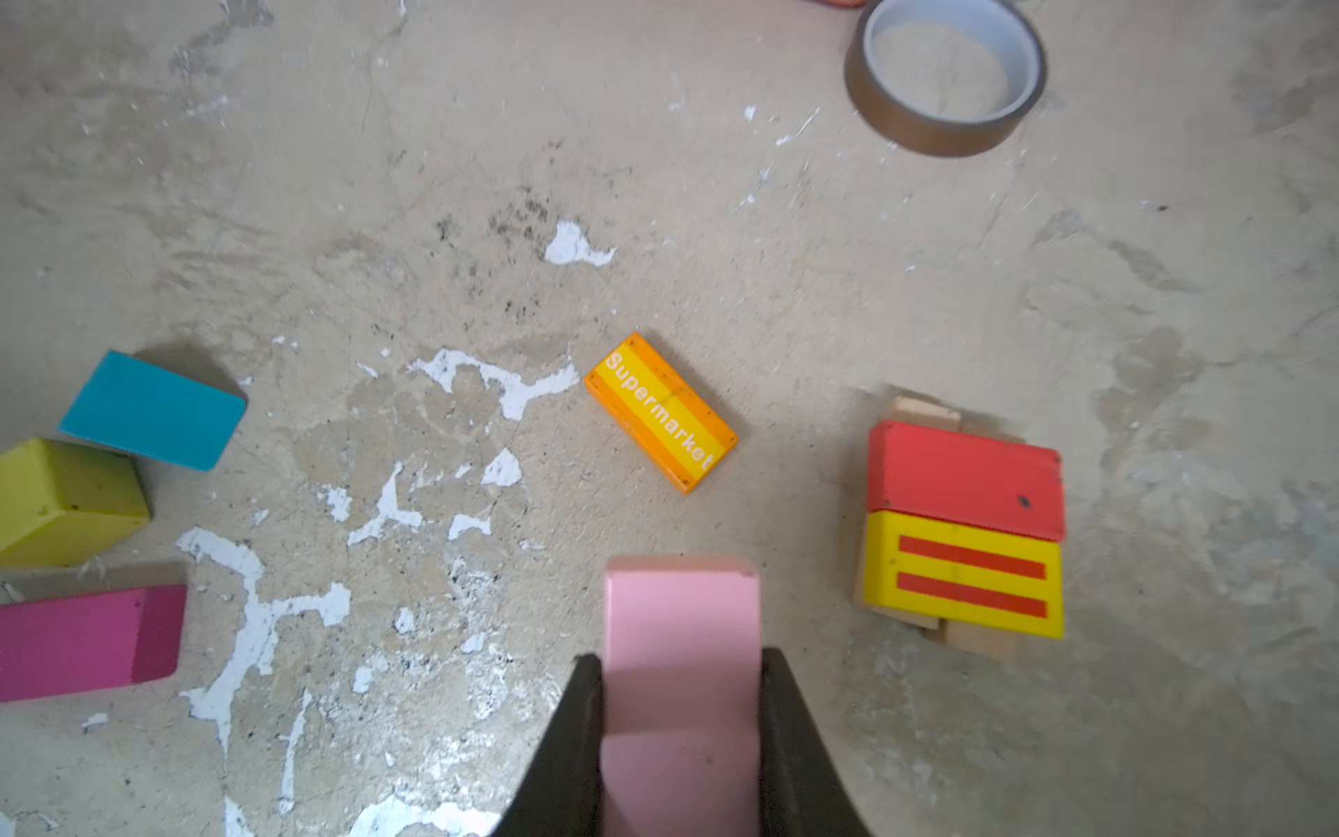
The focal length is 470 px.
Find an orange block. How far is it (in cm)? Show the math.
Location: (644, 393)
Opposite edges: (606, 357), (713, 468)
Span in pixels = √((713 - 606)² + (468 - 357)²) = 154 px
Actual span ≈ 5.7 cm
Distance = focal length × actual span / span in pixels = 470 × 5.7 / 154 = 17.4 cm
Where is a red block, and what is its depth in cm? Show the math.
Location: (955, 478)
Opposite edges: (961, 523), (975, 436)
Span in pixels = √((975 - 961)² + (523 - 436)²) = 88 px
Actual span ≈ 2.8 cm
Distance = focal length × actual span / span in pixels = 470 × 2.8 / 88 = 15.0 cm
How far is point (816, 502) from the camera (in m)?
0.18
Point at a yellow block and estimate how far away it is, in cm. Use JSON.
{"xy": [946, 570], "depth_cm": 15.1}
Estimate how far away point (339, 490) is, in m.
0.18
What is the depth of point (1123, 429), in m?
0.19
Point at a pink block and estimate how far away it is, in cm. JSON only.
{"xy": [681, 605], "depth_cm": 8.8}
